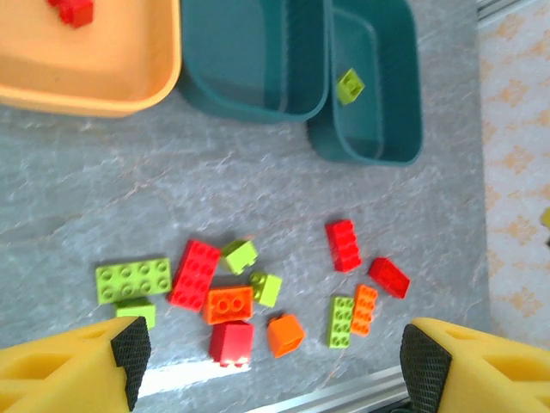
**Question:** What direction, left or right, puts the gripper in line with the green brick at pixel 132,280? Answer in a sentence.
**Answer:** To reach the green brick at pixel 132,280, the hand has to go left.

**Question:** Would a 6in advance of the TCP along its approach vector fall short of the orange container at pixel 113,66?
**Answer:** Yes.

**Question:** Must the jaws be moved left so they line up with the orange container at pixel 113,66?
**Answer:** Yes.

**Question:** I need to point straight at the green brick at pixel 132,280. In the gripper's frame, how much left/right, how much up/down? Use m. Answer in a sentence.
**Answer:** To line the gripper up with the green brick at pixel 132,280 in its own frame, it should move 0.129m left and 0.120m down.

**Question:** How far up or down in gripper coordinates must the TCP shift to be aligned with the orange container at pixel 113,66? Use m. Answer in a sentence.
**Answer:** The gripper's vertical error to the orange container at pixel 113,66, expressed in its own frame, is 0.054m up.

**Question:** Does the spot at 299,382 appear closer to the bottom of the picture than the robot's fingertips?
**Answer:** Yes.

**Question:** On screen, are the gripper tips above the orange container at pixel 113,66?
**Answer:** No.

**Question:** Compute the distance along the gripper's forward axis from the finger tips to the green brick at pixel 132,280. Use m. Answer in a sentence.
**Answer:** Ignoring sideways offset, the green brick at pixel 132,280 is ahead of the fingertips along the approach axis by 0.175m.

